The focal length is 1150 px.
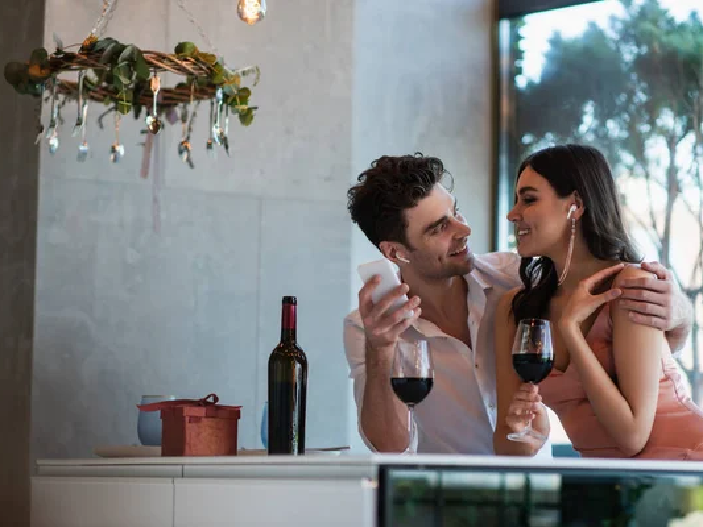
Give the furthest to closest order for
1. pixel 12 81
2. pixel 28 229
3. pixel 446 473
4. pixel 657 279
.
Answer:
pixel 28 229, pixel 12 81, pixel 657 279, pixel 446 473

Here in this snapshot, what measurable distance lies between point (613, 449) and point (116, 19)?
2328 mm

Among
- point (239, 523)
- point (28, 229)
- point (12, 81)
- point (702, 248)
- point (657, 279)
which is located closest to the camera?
point (239, 523)

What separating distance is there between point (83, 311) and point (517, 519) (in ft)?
7.79

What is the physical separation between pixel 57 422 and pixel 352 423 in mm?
1183

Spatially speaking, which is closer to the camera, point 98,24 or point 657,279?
point 657,279

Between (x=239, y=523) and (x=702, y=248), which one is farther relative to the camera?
(x=702, y=248)

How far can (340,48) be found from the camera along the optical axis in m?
4.46

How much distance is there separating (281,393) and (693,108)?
9.41 ft

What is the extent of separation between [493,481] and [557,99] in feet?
11.7

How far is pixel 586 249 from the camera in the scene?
2776 mm

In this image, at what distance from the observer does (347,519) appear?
1.73 m

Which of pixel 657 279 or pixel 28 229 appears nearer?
pixel 657 279

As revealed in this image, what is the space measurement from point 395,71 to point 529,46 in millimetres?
701

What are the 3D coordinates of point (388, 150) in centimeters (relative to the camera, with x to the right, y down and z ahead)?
(16, -48, 486)

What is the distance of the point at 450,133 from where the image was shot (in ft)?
16.7

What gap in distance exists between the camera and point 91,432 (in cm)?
383

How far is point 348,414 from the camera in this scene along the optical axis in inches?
171

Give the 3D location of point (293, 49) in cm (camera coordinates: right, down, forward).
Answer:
(-22, -82, 436)

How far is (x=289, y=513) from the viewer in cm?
189

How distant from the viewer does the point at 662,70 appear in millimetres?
4784

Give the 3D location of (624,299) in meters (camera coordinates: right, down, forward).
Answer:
(0.61, 0.08, 2.53)

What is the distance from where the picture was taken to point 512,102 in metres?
5.26
